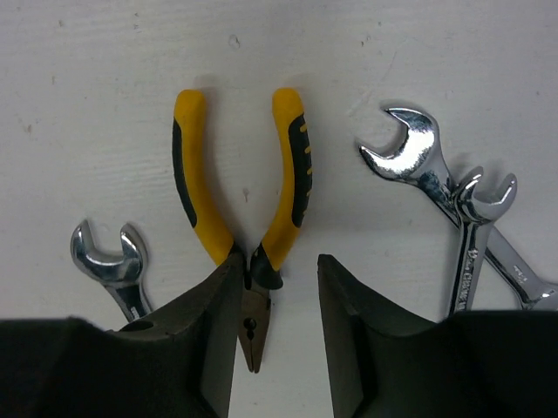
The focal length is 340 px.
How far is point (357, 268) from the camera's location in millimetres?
177

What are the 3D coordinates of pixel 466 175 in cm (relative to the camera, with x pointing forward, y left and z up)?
(14.9, -8.0, 1.6)

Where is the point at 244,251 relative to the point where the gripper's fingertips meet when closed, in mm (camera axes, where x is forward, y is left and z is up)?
(26, 18, 3)

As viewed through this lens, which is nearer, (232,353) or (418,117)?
(232,353)

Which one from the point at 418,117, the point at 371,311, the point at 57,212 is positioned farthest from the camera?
the point at 57,212

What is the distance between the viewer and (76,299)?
0.196 m

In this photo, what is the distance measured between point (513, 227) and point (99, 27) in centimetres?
19.9

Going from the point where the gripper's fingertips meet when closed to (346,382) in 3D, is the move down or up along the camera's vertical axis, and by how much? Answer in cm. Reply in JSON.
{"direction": "down", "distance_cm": 1.9}

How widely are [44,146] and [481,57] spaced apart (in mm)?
189

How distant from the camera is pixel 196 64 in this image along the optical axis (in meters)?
0.136

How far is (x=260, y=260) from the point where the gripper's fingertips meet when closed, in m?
0.019

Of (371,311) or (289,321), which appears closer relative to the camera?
(371,311)

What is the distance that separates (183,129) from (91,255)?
0.093 meters

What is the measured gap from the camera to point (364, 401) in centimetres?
6.7

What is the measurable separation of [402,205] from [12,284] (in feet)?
0.712

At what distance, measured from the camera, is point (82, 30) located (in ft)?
0.434

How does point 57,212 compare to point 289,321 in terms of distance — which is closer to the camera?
point 57,212

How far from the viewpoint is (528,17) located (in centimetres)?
12.3

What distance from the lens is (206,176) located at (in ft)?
0.516

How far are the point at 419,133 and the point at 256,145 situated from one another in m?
0.069

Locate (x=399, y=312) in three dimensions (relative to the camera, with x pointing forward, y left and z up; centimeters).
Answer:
(8.4, -2.9, -2.5)

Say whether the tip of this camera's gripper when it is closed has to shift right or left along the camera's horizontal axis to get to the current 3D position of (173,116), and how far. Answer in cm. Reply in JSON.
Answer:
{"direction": "left", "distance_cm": 4.1}

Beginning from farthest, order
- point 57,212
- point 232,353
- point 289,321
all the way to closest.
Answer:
point 289,321 > point 57,212 > point 232,353

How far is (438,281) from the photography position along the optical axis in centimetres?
17.9

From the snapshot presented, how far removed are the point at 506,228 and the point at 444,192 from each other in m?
0.040

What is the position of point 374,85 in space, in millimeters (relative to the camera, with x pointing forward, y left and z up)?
(136, -36, 50)

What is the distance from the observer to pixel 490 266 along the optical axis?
17.2 centimetres
